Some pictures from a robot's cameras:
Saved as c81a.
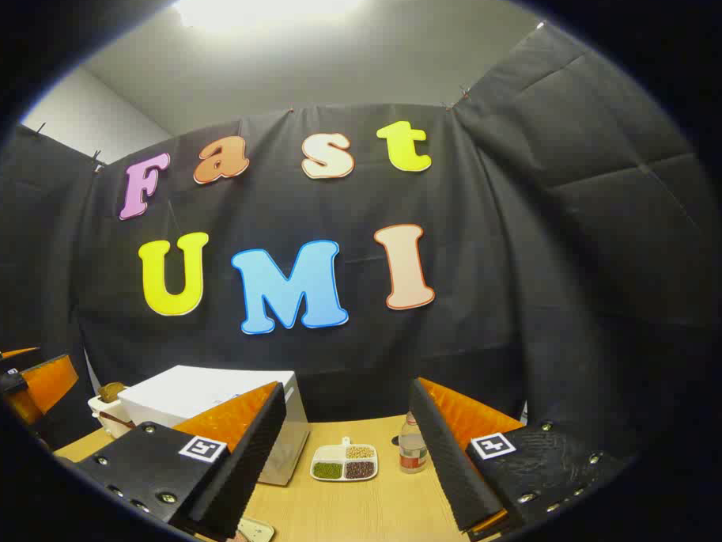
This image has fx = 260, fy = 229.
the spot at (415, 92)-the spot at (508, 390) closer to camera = spot at (508, 390)
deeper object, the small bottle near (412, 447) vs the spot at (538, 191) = spot at (538, 191)
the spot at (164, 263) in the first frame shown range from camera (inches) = 27.7
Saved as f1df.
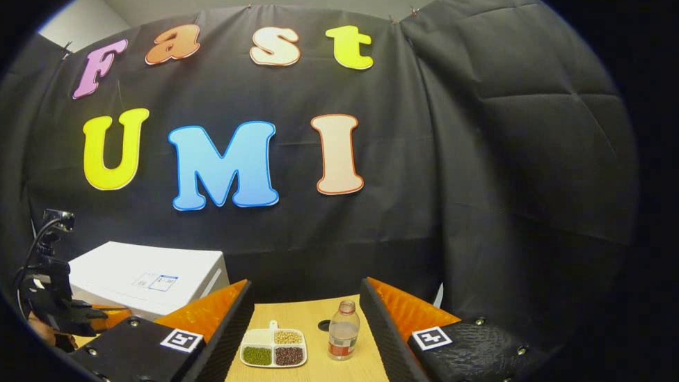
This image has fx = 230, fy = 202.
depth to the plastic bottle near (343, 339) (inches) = 13.0
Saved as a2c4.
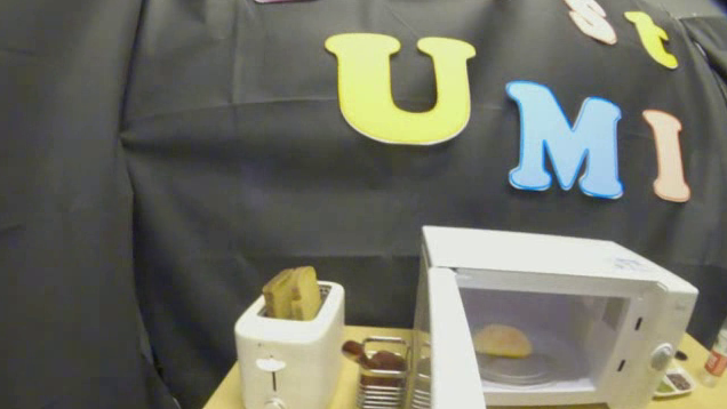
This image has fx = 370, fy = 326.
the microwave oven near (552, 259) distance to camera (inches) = 19.9
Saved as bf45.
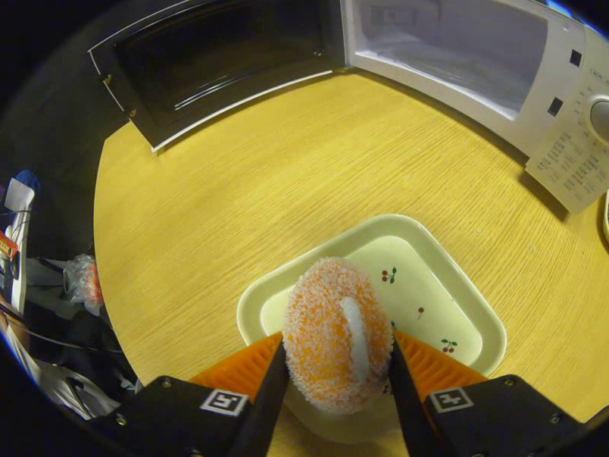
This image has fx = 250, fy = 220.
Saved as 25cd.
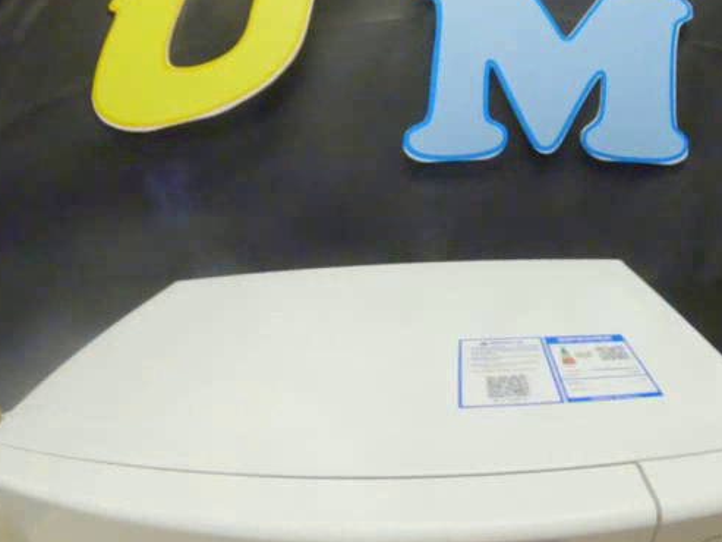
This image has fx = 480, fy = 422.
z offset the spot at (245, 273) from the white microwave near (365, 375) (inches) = 13.6
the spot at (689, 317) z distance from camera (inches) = 19.9
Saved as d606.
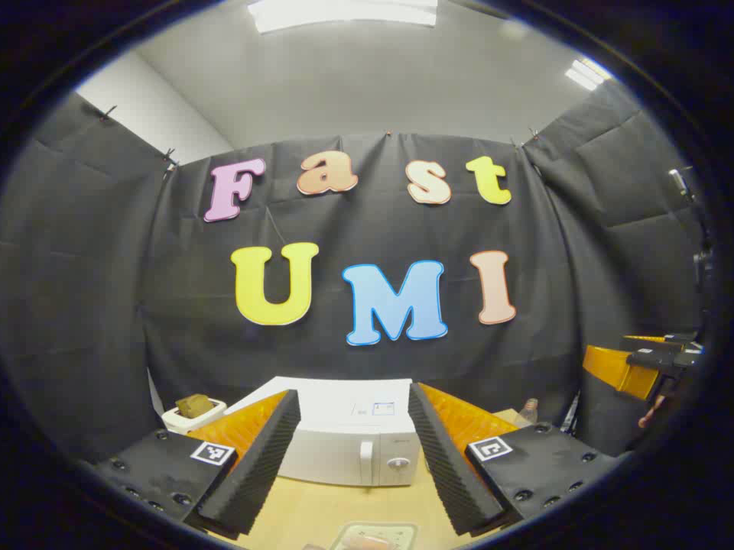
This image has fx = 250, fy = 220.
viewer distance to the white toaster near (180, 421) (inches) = 16.5
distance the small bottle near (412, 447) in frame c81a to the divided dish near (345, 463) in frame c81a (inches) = 8.1
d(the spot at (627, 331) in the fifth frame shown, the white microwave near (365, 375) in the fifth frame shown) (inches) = 5.8
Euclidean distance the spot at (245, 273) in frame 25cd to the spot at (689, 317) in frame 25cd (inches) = 22.8
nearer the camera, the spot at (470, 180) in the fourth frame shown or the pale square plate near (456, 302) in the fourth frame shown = pale square plate near (456, 302) in the fourth frame shown
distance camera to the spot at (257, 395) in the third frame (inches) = 17.4
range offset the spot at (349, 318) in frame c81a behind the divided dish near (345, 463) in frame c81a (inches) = 13.1
